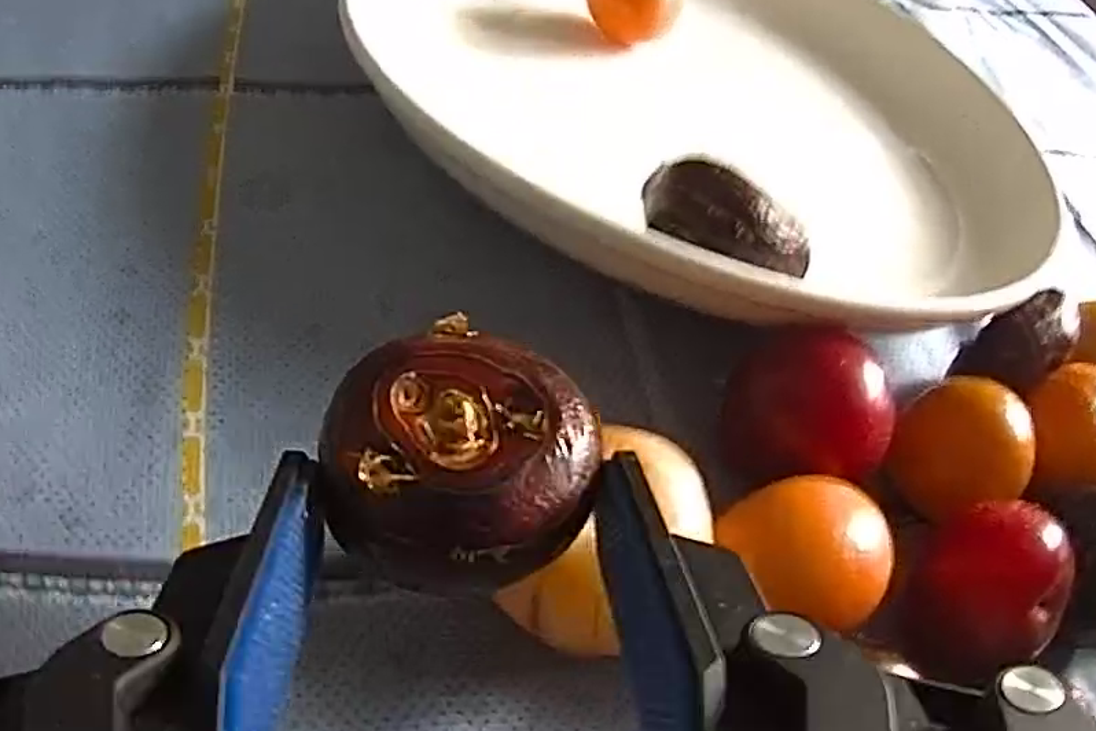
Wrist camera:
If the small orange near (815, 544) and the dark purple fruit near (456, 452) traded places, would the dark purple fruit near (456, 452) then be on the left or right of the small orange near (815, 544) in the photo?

Right

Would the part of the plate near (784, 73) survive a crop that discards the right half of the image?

No

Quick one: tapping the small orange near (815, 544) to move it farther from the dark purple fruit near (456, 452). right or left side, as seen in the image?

Left

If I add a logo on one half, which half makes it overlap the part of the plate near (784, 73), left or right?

Right

